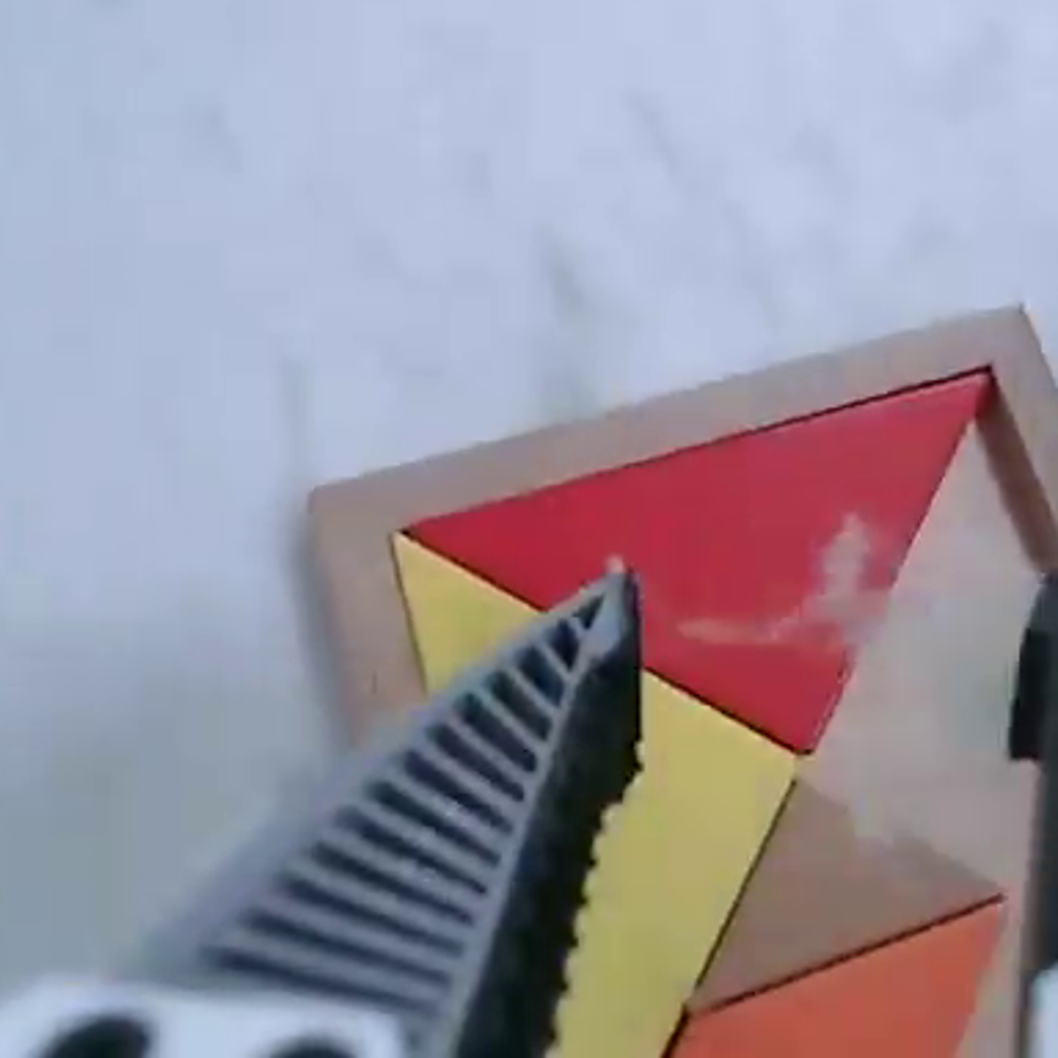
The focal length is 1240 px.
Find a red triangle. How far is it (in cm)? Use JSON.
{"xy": [761, 541], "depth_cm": 18.1}
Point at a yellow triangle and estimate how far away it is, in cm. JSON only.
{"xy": [455, 610], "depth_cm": 17.2}
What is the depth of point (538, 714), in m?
0.106
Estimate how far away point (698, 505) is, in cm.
18.2
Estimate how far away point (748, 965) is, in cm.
16.0
